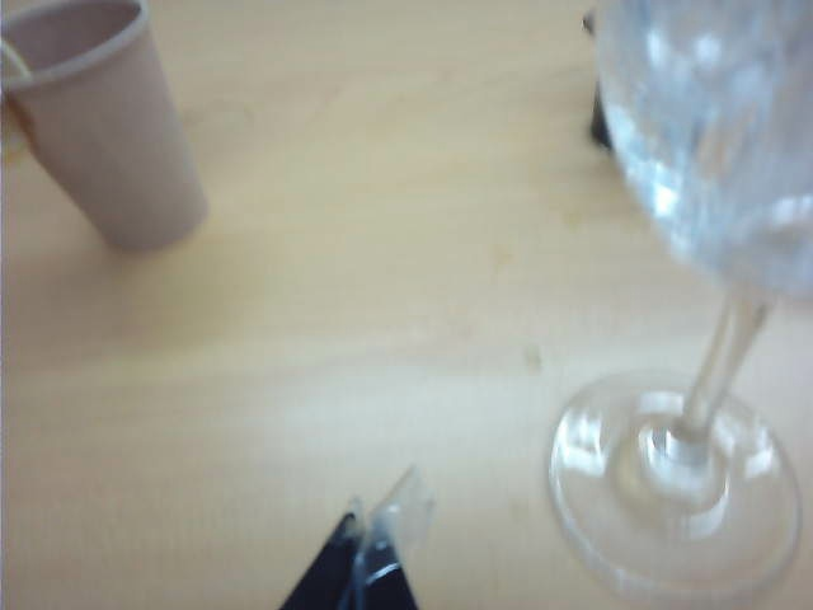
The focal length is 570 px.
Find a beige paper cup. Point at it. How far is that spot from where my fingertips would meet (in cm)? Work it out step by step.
Where the fingertips would meet: pixel (360, 537), depth ~ 9.5 cm
Beige paper cup: pixel (108, 121), depth ~ 23.0 cm
Forward = object depth - fingertip depth = 23.0 - 9.5 = 13.5 cm
Right of the fingertips ~ -11.3 cm
Down from the fingertips ~ -11.1 cm
Distance = sqrt(forward**2 + right**2 + down**2) = sqrt(13.5**2 + (-11.3)**2 + (-11.1)**2) = 20.8 cm
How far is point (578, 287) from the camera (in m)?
0.24
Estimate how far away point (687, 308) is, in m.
0.23
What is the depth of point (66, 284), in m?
0.28
